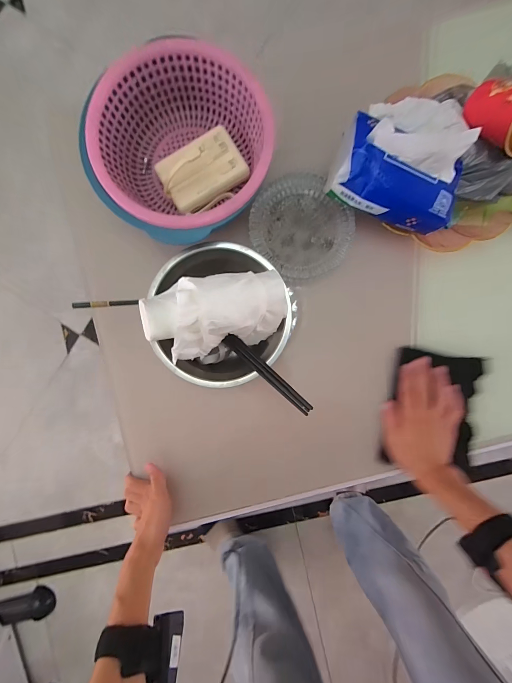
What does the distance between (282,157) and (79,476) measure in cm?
178.8

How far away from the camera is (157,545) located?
37.8cm

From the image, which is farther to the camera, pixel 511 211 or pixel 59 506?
pixel 59 506

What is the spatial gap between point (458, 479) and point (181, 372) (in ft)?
1.271

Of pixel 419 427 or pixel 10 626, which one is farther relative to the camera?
pixel 10 626

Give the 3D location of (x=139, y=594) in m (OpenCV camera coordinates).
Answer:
(-0.127, 0.277, 0.333)

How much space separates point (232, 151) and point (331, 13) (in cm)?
143.1

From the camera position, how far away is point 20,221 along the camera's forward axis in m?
0.894

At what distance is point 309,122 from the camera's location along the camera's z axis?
156.7 centimetres

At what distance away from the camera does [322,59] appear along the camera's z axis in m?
1.373

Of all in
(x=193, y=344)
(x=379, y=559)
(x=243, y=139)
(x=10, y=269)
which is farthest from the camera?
(x=10, y=269)

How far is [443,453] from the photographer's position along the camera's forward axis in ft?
1.427

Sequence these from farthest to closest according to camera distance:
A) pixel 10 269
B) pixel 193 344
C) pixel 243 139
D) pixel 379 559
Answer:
pixel 10 269, pixel 379 559, pixel 243 139, pixel 193 344

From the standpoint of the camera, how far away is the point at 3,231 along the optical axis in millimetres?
860

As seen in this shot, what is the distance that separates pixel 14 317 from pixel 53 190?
43.2cm

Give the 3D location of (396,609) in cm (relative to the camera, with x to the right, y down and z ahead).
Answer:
(23.4, 44.8, 50.9)

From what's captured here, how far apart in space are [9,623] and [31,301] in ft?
3.217

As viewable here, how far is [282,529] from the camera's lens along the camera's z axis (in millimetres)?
934

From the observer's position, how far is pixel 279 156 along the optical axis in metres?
1.702

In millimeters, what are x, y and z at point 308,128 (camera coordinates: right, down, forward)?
(272, -1110, 1584)

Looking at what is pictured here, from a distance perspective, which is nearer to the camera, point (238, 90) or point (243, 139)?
point (238, 90)

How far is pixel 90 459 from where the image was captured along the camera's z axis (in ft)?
3.221

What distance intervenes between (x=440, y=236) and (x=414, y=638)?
1.956ft
